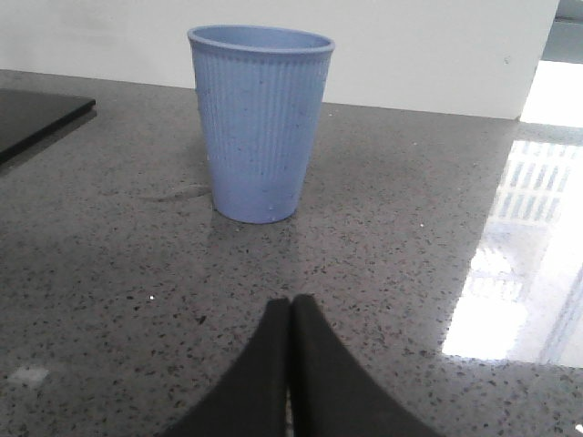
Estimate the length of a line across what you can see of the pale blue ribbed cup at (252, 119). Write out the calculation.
Physical size ≈ 12.5 cm
Opposite edges: (242, 221), (262, 26)
Apparent size = √((262 - 242)² + (221 - 26)²) = 196 px
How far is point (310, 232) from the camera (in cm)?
27.8
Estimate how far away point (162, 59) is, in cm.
53.5
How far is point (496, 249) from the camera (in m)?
0.281
